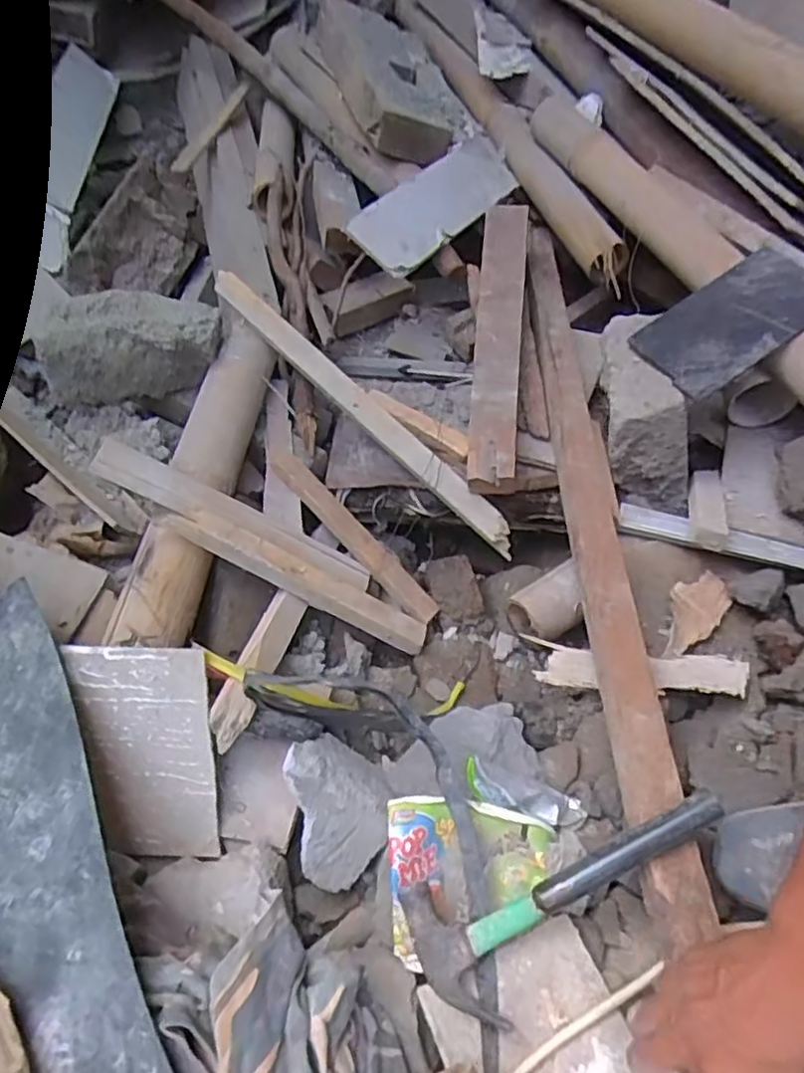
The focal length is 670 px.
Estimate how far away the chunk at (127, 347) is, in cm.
79.8
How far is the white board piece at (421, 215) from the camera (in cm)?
93.5
